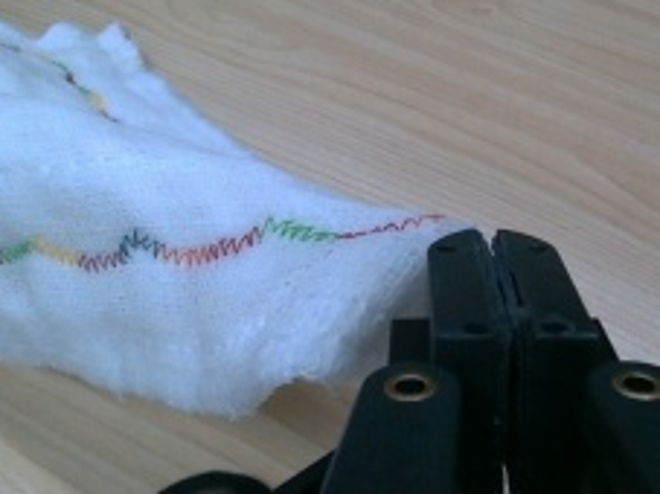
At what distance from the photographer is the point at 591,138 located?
0.231 metres

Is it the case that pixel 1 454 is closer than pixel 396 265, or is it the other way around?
pixel 396 265

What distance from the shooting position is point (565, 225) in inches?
8.24

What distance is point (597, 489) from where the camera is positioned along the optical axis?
6.7 cm

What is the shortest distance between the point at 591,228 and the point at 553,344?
153mm

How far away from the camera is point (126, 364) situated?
158 millimetres

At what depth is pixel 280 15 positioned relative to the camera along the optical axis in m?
0.292

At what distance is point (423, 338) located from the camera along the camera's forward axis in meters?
0.084

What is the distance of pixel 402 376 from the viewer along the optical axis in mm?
70

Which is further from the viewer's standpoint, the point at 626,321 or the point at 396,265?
the point at 626,321

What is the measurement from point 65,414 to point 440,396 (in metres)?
0.156

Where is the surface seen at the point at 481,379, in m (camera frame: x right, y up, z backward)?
(0.018, -0.016, -0.072)

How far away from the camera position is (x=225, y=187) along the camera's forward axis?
0.112m

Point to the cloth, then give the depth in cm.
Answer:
[68,251], 13.0 cm

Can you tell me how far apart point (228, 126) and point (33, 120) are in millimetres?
132

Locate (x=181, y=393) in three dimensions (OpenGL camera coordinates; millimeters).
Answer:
(-33, -33, -151)

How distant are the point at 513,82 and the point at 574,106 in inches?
1.08

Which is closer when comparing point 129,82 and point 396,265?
point 396,265
